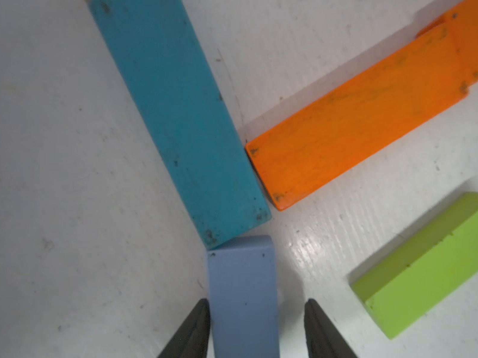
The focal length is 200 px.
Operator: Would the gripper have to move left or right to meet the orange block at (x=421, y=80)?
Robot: It's right for the orange block at (x=421, y=80).
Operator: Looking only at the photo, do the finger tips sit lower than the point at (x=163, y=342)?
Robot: No.
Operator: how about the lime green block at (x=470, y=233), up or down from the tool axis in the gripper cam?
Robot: Needs to go up.
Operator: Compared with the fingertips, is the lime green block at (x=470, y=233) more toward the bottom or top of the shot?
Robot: The lime green block at (x=470, y=233) is nearer the top of the shot than the fingertips.
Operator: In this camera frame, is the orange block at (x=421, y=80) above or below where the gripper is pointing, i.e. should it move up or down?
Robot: Shift up.
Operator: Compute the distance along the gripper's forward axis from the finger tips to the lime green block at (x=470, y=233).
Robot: Approximately 0.4 inches.
